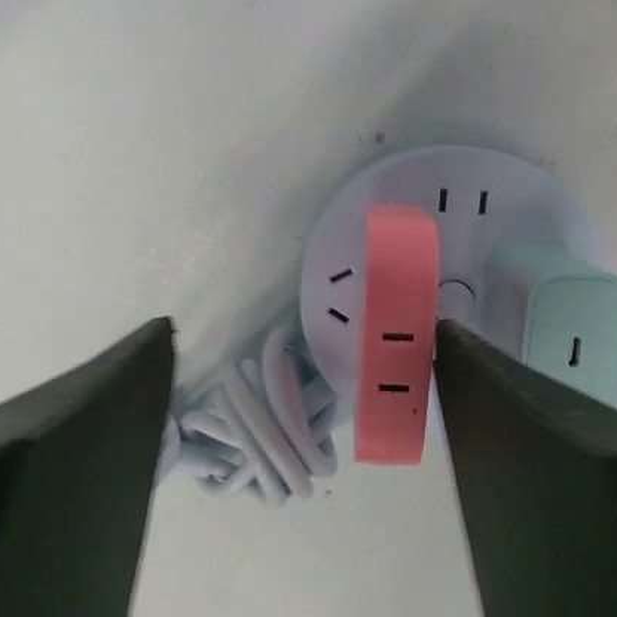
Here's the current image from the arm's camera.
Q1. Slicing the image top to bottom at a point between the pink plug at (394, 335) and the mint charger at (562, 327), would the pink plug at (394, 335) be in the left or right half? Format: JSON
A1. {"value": "left"}

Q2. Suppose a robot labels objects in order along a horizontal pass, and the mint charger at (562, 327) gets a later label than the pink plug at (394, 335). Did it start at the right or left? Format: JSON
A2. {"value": "left"}

